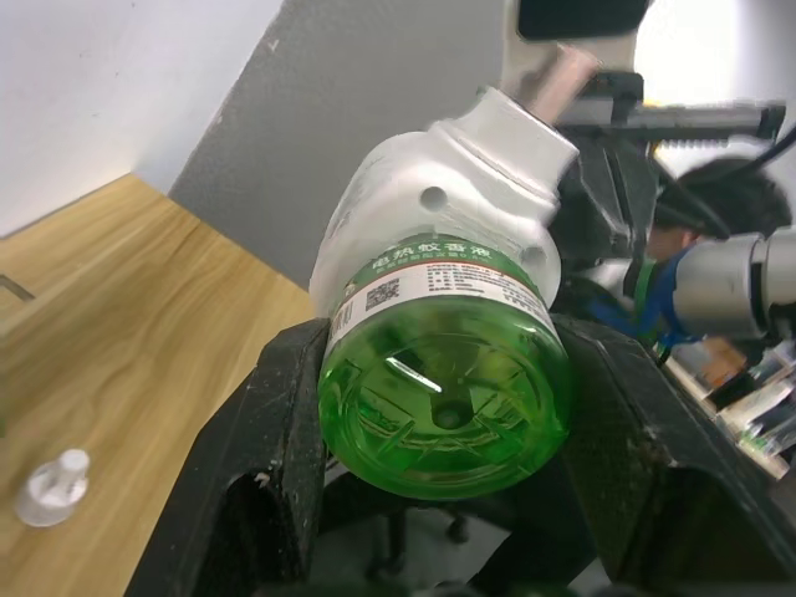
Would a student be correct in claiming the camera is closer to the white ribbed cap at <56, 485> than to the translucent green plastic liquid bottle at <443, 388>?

no

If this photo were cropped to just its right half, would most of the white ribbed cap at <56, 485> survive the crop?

no

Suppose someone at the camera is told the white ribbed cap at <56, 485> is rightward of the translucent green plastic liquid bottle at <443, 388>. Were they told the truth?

no

